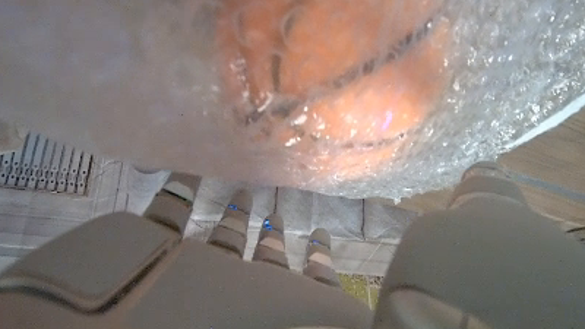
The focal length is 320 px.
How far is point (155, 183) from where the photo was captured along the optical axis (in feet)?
1.779

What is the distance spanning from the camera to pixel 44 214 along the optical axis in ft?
1.573

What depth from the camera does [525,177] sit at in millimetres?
447

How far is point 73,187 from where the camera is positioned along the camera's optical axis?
0.500m

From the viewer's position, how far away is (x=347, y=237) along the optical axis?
621 millimetres

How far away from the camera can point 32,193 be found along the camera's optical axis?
48.0 cm

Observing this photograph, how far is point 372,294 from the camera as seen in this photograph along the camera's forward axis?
583 millimetres

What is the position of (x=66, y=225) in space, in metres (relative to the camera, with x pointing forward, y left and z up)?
(0.484, 0.342, -0.087)

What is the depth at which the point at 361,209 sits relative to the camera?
65.3cm

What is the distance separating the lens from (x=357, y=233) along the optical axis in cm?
63.2
